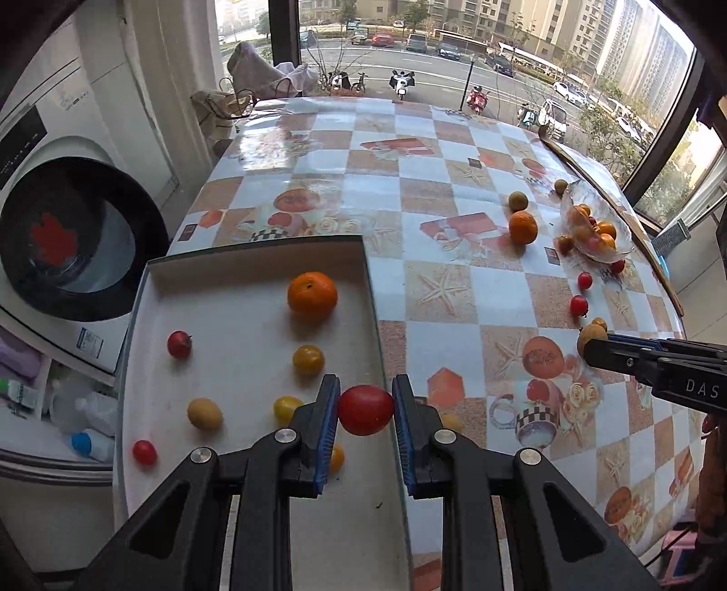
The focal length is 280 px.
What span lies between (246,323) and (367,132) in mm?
332

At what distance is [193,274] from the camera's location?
22.6 centimetres

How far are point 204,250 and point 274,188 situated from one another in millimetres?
130

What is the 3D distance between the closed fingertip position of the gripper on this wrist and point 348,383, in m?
0.075

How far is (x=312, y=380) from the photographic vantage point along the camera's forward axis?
200 millimetres

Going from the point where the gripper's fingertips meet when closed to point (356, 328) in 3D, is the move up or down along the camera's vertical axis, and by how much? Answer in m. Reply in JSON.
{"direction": "up", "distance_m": 0.021}

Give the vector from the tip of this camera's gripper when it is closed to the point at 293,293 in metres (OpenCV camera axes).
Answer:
(-0.054, -0.048, 0.071)

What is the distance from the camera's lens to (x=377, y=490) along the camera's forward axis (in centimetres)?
16.7

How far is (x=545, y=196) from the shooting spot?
1.080 feet

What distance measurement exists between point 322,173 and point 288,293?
0.619ft

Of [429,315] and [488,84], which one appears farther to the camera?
[488,84]

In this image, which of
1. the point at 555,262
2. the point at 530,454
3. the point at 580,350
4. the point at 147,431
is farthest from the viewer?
the point at 555,262

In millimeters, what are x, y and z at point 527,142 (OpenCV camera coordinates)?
(306, -319, 398)

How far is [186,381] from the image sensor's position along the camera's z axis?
190 mm

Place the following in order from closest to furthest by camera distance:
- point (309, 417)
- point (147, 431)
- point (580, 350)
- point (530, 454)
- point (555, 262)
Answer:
point (530, 454) → point (309, 417) → point (147, 431) → point (580, 350) → point (555, 262)

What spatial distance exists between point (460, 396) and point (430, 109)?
481 mm

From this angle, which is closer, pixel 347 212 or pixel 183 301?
pixel 183 301

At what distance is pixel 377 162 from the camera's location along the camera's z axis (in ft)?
1.073

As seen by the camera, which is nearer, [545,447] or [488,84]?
[545,447]

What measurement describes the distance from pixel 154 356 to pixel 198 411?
8.8 cm

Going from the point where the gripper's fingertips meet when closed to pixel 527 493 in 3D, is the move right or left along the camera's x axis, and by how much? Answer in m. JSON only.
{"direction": "right", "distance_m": 0.041}

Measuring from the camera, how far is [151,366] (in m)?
0.193

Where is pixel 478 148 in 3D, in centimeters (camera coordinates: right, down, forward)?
(17.9, -26.0, 36.9)

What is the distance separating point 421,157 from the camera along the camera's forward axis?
340 millimetres

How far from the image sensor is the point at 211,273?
23.1 centimetres

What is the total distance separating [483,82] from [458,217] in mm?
2798

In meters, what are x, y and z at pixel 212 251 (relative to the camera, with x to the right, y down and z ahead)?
(-0.134, -0.052, 0.216)
